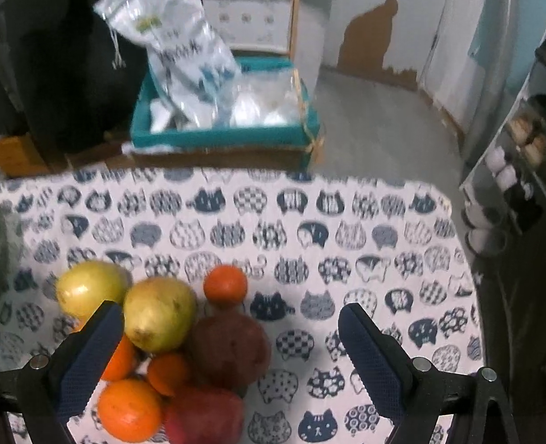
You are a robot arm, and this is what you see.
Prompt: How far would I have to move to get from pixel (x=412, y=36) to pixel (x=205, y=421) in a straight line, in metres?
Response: ~1.838 m.

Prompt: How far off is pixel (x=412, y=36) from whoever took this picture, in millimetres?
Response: ~1192 mm.

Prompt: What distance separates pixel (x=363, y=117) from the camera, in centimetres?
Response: ~118.8 cm.

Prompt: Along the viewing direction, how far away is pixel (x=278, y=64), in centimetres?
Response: ~60.7 cm.

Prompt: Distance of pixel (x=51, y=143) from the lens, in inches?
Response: ~26.7 in.

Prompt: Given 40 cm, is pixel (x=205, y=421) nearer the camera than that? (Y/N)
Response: Y.

